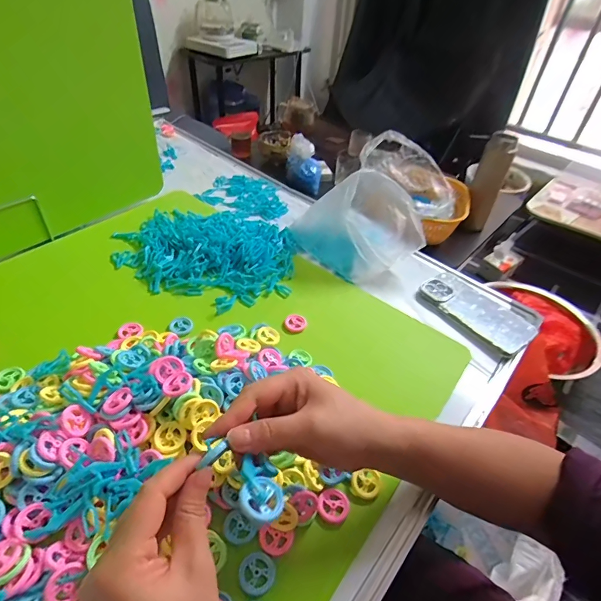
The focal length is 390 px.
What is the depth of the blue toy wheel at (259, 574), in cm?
32.1
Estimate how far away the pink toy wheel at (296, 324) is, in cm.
53.6
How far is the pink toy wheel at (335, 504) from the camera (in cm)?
37.0
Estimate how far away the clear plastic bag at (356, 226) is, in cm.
62.9
